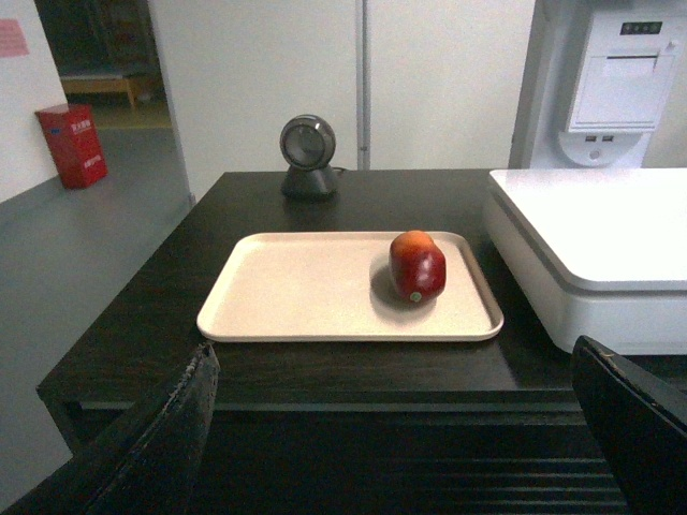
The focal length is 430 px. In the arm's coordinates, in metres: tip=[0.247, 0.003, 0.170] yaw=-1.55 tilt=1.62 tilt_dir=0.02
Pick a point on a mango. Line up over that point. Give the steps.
Mango: at (417, 265)
Going straight down, the gripper lands: below the picture
Error right in the picture: about 0.055 m
Error up in the picture: about 0.307 m
Picture right, in the arm's axes = (cos(yaw), sin(yaw)) = (cos(-1.55), sin(-1.55)) = (0.021, -1.000)
Picture up, in the arm's axes = (-sin(yaw), cos(yaw)) = (1.000, 0.021)
Move = error right * picture right + error up * picture up = 0.055 * (0.021, -1.000) + 0.307 * (1.000, 0.021) = (0.308, -0.049) m
Goal = tip + move = (0.247, 0.003) + (0.308, -0.049) = (0.555, -0.046) m
Length of the move = sqrt(0.308^2 + (-0.049)^2) = 0.312 m
Lined up already (within 0.02 m)? 0.312 >= 0.02, so no
